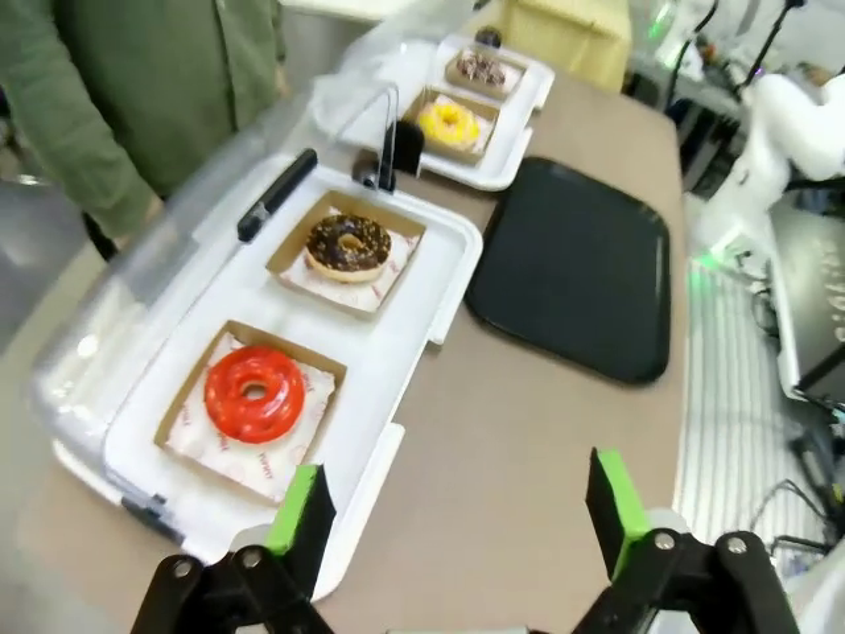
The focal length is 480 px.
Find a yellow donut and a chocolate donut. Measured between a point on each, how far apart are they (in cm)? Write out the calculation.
Yellow donut: pixel (450, 124), depth ~ 67.9 cm
Chocolate donut: pixel (347, 250), depth ~ 50.0 cm
Gap in the image plane ~ 26.3 cm
Depth gap = 67.9 - 50.0 = 17.9 cm
Total distance = sqrt(gap in the image plane**2 + depth gap**2) = sqrt(26.3**2 + 17.9**2) = 31.8 cm
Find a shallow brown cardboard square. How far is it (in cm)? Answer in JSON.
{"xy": [244, 333], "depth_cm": 43.7}
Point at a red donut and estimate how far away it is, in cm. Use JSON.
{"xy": [251, 419], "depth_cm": 38.3}
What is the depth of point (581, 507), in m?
0.430
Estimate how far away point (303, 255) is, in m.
0.520
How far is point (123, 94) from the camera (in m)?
0.397
